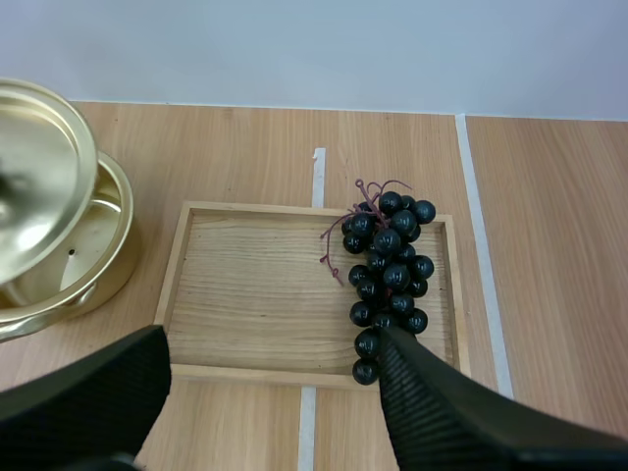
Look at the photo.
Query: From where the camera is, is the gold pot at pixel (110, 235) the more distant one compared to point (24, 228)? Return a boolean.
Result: true
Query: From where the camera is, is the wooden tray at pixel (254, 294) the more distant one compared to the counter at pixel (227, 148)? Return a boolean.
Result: false
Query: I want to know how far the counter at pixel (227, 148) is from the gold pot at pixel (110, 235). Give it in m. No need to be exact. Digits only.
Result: 0.17
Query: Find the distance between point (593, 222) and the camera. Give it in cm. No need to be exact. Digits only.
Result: 39
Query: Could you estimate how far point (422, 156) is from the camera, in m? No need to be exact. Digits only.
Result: 0.42
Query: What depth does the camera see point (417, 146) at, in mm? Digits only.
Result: 429
